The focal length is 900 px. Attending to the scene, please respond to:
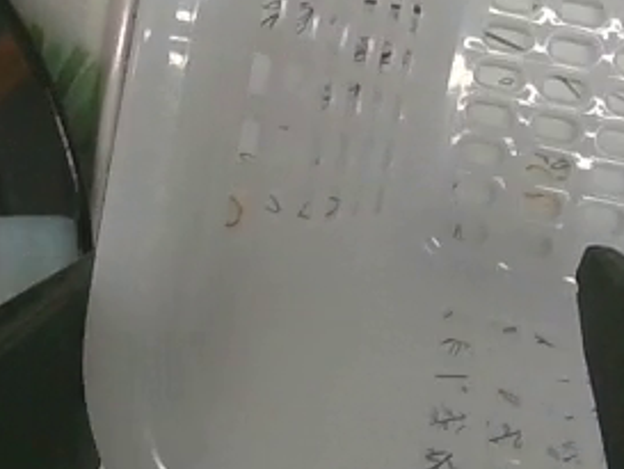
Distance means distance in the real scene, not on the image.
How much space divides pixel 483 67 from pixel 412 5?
0.089ft

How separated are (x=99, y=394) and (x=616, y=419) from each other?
0.233 feet

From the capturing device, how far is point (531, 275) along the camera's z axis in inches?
8.36

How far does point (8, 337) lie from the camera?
10.6 cm

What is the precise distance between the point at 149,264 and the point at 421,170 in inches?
4.35

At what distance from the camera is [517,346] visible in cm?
21.3

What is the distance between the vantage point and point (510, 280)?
213 millimetres

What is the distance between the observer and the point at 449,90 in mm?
212

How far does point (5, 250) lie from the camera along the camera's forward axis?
21.3 centimetres

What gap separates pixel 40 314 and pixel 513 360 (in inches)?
5.07

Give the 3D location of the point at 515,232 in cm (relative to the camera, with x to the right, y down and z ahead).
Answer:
(4.9, -0.1, 21.2)

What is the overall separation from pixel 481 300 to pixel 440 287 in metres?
0.010

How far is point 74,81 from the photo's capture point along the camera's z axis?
0.224 m

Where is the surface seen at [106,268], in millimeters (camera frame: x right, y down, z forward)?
(-25, 4, 114)

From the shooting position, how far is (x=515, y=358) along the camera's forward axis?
213 mm

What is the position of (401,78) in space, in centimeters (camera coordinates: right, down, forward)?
(2.0, -3.5, 19.7)

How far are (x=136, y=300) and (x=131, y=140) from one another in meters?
0.020

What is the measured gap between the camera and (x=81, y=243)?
0.676 ft
